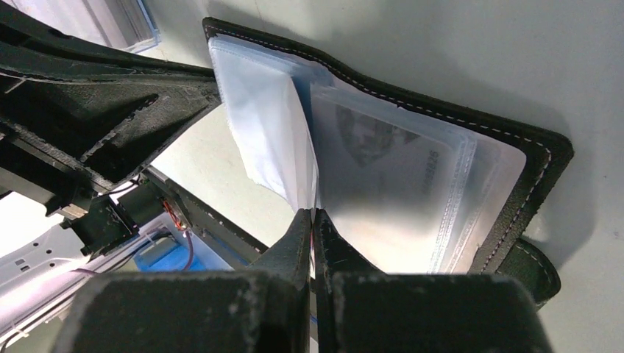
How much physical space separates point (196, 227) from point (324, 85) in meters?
0.445

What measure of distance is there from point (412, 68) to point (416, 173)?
0.033 m

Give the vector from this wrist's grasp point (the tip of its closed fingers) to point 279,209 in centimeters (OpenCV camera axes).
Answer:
(-2.6, 0.6, 8.7)

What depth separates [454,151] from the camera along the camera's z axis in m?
0.092

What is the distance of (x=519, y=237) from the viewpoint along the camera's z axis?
0.335ft

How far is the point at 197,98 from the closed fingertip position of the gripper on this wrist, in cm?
9.0

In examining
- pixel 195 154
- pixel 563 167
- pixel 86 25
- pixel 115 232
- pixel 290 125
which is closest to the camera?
pixel 563 167

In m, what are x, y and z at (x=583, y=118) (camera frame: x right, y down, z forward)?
(0.063, -0.014, 0.073)

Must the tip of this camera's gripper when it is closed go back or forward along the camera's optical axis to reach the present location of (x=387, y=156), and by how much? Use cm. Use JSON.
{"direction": "back", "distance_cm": 4.0}

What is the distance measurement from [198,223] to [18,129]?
36.4cm

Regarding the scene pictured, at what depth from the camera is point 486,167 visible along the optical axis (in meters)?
0.090

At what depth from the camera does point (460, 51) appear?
84mm

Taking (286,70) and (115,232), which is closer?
(286,70)

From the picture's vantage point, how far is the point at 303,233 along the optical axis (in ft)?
0.357

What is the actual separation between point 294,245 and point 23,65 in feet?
0.442

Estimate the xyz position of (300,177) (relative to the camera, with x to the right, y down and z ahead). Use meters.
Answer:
(-0.007, 0.000, 0.151)

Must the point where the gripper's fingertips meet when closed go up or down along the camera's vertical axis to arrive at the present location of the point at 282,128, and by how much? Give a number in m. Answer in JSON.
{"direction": "up", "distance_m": 0.040}

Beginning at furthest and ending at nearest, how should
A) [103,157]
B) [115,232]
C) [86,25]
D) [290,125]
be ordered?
[115,232], [86,25], [103,157], [290,125]

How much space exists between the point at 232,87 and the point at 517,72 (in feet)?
0.400

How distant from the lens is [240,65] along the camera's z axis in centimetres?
14.3

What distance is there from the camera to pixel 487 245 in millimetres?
104

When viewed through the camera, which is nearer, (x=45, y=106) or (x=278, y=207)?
(x=45, y=106)

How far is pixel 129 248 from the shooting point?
80.3 cm

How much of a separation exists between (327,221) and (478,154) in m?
0.058

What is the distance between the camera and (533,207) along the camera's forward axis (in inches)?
3.52

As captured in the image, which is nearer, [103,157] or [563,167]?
[563,167]

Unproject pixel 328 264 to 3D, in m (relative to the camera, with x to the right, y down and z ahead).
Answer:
(0.004, 0.023, 0.082)
